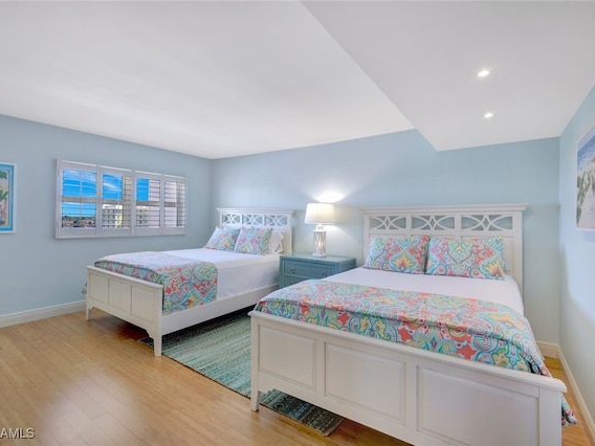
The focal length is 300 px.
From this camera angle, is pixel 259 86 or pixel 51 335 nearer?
pixel 259 86

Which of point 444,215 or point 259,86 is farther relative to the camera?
point 444,215

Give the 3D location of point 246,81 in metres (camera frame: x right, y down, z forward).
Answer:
(-0.40, -1.12, 2.37)

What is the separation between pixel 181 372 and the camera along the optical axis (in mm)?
2522

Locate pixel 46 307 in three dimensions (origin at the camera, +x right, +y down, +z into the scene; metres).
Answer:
(-3.13, 1.05, 3.75)

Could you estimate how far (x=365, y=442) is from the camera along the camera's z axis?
174 centimetres

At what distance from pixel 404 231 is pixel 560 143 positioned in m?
1.64

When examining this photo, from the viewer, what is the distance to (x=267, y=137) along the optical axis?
4.05 metres

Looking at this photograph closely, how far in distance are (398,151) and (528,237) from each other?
5.36 ft

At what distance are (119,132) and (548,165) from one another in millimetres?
4952

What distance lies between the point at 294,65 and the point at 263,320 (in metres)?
1.79

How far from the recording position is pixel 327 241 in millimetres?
4289

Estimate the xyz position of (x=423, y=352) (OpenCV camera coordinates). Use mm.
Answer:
(631, 646, 1500)

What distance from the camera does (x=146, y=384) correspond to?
7.60 feet

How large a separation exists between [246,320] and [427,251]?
2.25 m

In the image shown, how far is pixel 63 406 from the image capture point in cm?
203

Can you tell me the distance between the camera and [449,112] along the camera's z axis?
2.25 meters

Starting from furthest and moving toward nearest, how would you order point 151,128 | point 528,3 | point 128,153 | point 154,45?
point 128,153 > point 151,128 > point 154,45 > point 528,3

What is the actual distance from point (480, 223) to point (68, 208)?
4.96m

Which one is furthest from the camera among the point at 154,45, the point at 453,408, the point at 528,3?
the point at 154,45

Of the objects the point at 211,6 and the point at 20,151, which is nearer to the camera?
the point at 211,6

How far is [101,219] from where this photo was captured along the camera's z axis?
13.8 feet

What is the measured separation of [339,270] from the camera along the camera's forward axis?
3644 mm
